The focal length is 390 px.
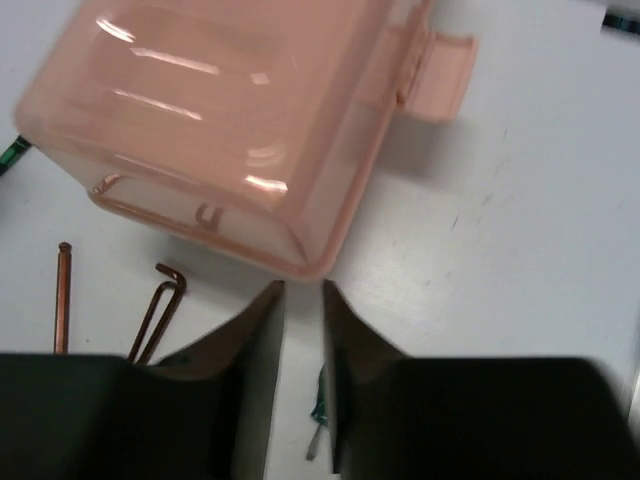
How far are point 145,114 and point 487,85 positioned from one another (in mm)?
380

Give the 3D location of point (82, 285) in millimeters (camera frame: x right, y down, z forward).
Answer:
(-257, 43, 419)

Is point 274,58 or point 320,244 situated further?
point 320,244

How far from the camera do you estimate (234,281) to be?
1.333 ft

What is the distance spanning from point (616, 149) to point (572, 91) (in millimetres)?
80

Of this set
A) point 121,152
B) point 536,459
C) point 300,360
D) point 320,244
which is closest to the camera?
point 536,459

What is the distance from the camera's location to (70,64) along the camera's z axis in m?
0.234

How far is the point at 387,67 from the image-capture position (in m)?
0.288

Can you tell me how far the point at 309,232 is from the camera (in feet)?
0.813

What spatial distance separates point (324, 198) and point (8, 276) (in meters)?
0.396

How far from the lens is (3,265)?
43.2 centimetres

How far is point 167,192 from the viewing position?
23.4cm

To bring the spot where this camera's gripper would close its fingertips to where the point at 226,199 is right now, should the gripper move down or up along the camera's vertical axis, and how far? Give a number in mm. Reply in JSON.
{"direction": "up", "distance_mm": 41}

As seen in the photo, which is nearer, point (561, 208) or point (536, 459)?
point (536, 459)

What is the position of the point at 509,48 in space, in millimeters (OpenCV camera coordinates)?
(220, -230, 451)

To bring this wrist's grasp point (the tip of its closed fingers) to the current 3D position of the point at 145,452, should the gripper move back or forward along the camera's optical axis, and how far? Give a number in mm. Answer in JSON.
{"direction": "back", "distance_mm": 113}

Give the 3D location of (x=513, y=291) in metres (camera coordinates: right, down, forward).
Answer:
(0.189, 0.045, 0.382)

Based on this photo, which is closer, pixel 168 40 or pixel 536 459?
pixel 536 459

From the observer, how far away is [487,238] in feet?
1.303

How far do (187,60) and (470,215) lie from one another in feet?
0.996

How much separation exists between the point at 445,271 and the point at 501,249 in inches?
2.42

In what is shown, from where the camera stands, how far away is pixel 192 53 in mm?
226

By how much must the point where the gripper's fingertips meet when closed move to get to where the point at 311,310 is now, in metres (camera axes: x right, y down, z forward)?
(-0.002, 0.048, 0.243)

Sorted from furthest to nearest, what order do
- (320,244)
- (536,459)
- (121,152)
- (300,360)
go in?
(300,360), (320,244), (121,152), (536,459)

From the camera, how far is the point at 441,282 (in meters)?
0.390

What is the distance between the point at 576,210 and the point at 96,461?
46.5cm

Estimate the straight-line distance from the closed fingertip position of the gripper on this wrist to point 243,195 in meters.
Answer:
0.077
